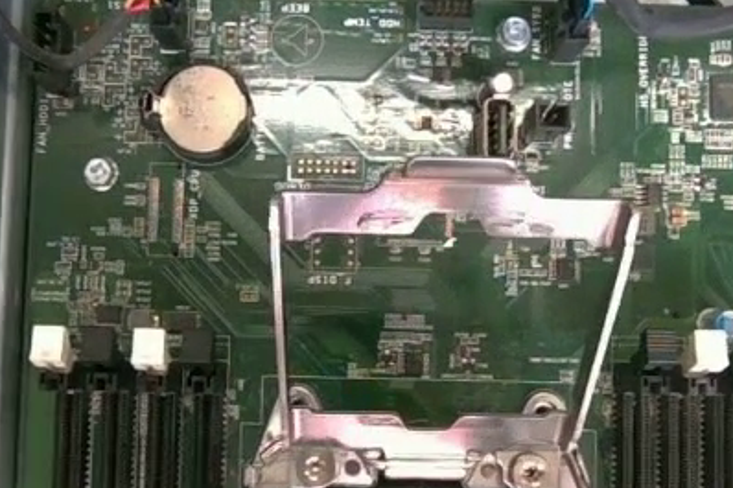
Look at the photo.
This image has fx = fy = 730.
The distance separating the cpu cover at 452,196 and the coin battery at 205,109 is roughly 7.2 cm.
The estimated width of the coin battery at 205,109 is 2.3 cm.
The camera's distance to the cpu cover at 452,196 comes out to 11.8 cm.
